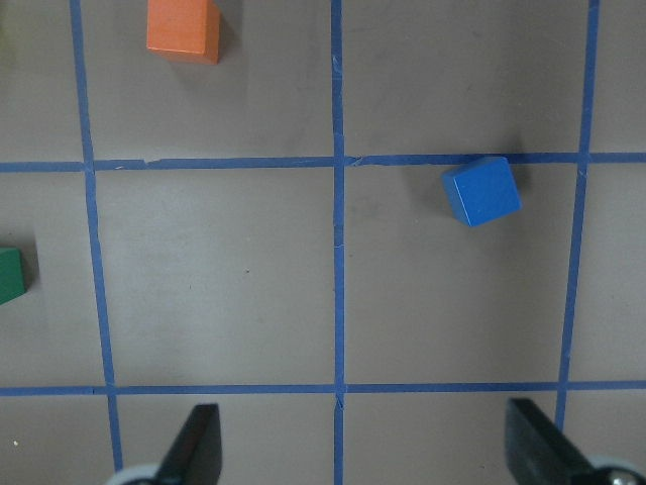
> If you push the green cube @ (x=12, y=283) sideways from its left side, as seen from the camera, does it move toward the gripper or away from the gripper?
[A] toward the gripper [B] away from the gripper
A
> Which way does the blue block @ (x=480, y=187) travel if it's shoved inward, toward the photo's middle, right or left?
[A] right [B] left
B
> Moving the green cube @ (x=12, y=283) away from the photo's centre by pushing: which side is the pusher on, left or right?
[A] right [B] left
A
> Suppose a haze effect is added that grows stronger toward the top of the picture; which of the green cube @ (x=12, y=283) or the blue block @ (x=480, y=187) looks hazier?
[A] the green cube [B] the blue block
B
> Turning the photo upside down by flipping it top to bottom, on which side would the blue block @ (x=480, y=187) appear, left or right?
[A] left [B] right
B
